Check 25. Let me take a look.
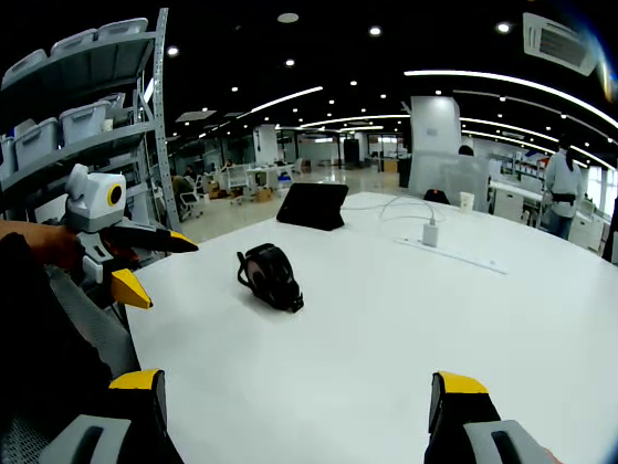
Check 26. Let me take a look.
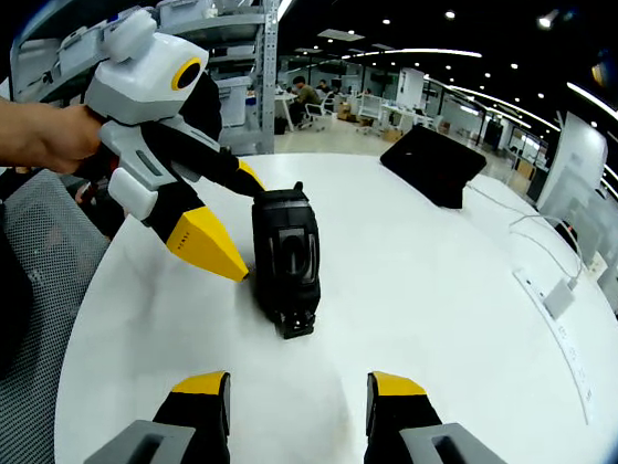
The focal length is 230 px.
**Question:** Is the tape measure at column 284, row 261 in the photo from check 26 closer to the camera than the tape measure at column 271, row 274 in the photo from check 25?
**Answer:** yes

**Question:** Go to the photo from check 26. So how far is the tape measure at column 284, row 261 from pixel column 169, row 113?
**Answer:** 14.9 centimetres

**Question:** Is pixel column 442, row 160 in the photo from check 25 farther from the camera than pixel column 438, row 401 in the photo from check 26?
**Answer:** yes

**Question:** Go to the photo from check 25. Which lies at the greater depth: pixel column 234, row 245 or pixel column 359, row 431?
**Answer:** pixel column 234, row 245

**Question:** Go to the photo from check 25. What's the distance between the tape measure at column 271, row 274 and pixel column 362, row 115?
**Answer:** 585.4 centimetres

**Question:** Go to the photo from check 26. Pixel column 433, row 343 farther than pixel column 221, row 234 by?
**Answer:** 5.2 centimetres

